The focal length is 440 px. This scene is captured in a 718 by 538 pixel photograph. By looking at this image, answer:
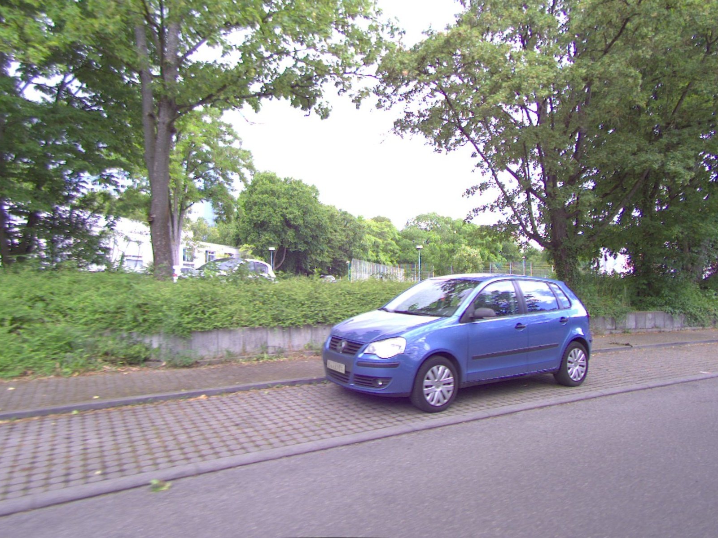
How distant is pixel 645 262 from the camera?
524 inches

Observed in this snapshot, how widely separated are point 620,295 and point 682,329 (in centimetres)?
158

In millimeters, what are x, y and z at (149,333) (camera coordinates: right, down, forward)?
(-3132, 934, 6441)

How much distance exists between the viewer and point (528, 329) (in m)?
5.61

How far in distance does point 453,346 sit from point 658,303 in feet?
35.5

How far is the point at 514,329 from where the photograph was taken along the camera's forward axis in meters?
5.40

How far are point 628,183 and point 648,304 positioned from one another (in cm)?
329

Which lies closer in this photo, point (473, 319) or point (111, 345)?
point (473, 319)

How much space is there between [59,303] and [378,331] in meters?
5.50

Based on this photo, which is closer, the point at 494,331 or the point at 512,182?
the point at 494,331

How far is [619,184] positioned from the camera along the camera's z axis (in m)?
14.8

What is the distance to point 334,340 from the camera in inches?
206

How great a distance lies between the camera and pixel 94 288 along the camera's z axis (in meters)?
7.31

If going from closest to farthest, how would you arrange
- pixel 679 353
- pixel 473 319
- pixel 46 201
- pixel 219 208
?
pixel 473 319 → pixel 679 353 → pixel 46 201 → pixel 219 208

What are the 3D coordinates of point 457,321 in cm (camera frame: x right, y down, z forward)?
(107, 55, 493)

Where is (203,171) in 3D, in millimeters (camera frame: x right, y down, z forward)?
(-12421, -7403, 34545)

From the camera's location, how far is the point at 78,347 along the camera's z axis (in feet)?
20.4

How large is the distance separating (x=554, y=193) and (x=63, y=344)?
35.6 ft

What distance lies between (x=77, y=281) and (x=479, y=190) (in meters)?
10.1

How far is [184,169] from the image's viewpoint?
3100 cm

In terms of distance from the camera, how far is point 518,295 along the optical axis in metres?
5.70

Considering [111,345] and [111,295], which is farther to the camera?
[111,295]

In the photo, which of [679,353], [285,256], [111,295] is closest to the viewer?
[111,295]
